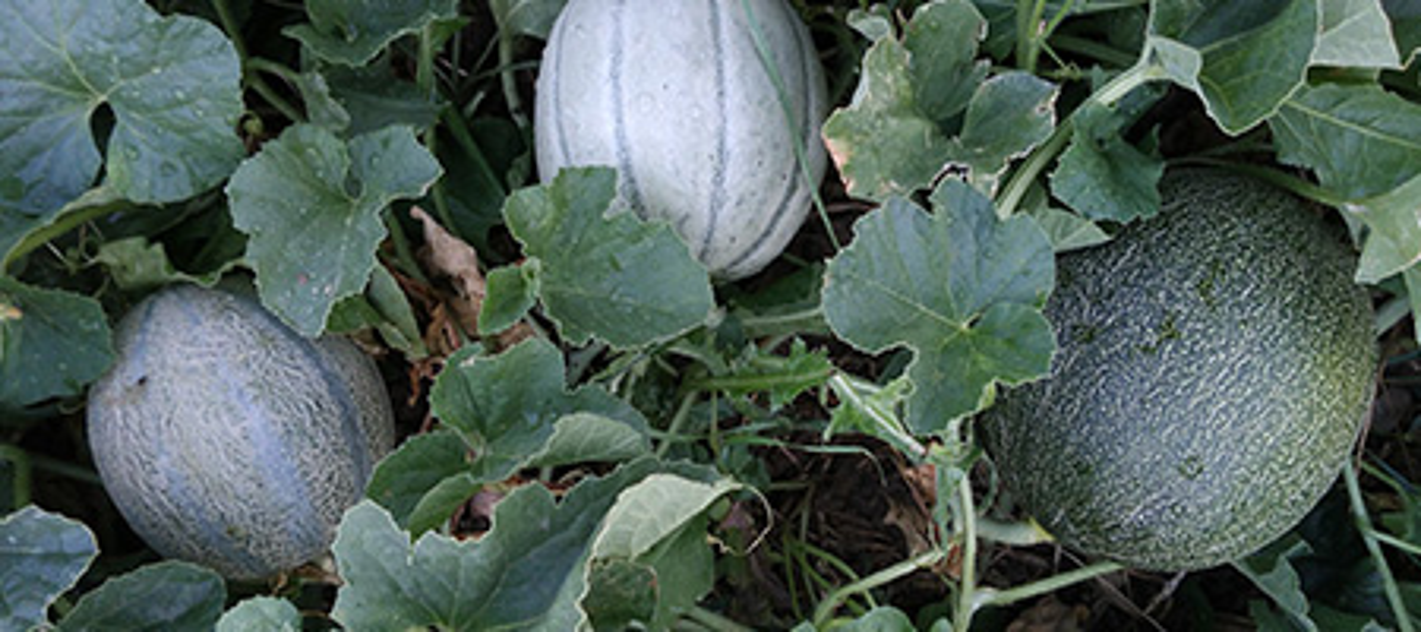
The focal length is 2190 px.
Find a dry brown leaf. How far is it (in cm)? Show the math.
Pixel: (453, 263)
Edge pixels: (418, 206), (475, 330)
Apparent span = sqrt((475 - 418)^2 + (330 - 206)^2) = 136 px
Actual span ≈ 6.1 cm
Distance = focal length * actual span / apparent span = 2190 * 6.1 / 136 = 98.2 cm
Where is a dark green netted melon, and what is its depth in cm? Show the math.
Pixel: (1192, 380)
Edge pixels: (1068, 545), (1318, 216)
Apparent span = sqrt((1318 - 1068)^2 + (545 - 216)^2) = 413 px
Actual span ≈ 17.6 cm
Distance = focal length * actual span / apparent span = 2190 * 17.6 / 413 = 93.3 cm
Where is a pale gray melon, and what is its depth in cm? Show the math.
Pixel: (235, 431)
Edge pixels: (112, 371), (361, 494)
Apparent span = sqrt((361 - 112)^2 + (494 - 371)^2) = 278 px
Actual span ≈ 11.8 cm
Distance = focal length * actual span / apparent span = 2190 * 11.8 / 278 = 93.0 cm
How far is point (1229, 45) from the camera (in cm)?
89.2
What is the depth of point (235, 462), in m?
0.922
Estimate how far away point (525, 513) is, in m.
0.857
